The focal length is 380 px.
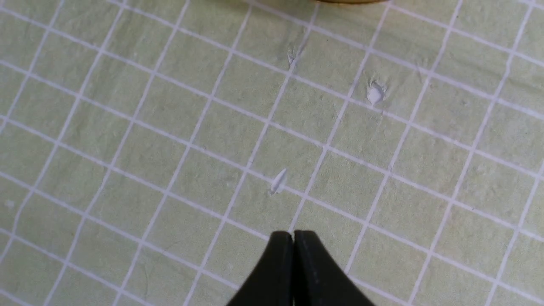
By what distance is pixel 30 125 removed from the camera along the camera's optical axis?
1.016 ft

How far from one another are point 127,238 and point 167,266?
38 millimetres

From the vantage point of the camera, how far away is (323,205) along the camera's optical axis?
28.9cm

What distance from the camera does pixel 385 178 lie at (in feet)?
0.95

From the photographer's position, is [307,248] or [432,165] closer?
[307,248]

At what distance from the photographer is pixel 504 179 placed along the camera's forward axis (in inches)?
11.12

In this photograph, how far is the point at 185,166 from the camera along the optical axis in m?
0.30

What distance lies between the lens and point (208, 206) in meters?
0.29

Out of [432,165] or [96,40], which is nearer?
[432,165]

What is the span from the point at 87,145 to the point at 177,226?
96 millimetres

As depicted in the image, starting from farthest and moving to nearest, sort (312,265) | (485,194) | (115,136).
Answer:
(115,136)
(485,194)
(312,265)

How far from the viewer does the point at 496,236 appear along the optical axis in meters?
0.28

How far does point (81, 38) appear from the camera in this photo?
31.5cm

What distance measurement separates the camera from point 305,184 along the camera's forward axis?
29.2 centimetres

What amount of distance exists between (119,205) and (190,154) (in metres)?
0.07

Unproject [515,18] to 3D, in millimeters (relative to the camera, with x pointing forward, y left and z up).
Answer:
(295, -179, 108)

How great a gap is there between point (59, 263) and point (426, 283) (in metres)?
0.28

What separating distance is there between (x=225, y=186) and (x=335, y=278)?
0.22m

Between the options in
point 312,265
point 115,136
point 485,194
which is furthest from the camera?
point 115,136

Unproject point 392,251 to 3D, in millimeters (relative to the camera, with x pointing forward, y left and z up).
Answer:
(283, -82, -67)

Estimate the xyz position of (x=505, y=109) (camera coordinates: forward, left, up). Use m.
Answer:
(0.288, -0.167, 0.038)

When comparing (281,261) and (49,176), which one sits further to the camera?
(49,176)

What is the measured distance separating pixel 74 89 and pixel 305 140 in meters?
0.19
